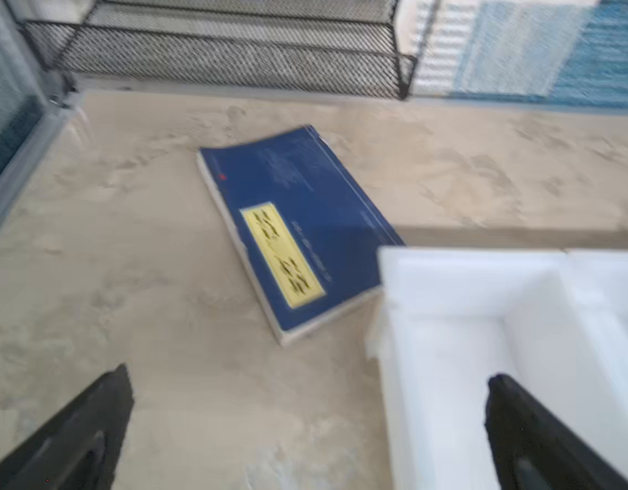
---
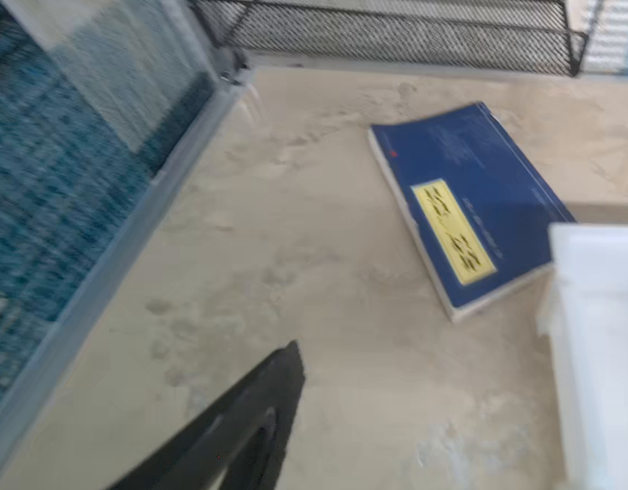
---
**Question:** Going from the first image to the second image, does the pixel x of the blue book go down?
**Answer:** No.

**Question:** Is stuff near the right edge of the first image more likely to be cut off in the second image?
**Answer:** Yes.

